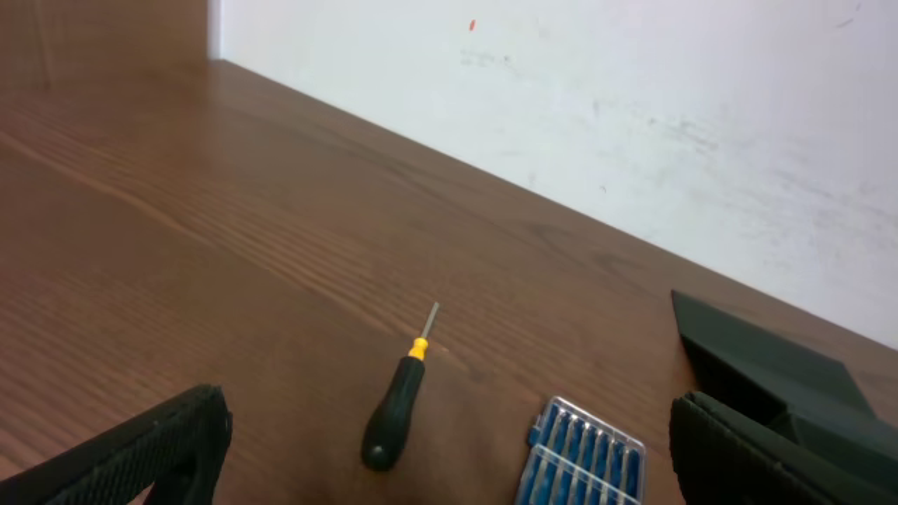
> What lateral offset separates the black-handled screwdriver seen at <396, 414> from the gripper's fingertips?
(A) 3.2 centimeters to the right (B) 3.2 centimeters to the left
B
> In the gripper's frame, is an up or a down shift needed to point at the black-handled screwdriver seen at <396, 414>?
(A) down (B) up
A
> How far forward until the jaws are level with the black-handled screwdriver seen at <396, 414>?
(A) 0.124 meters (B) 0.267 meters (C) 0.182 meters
A
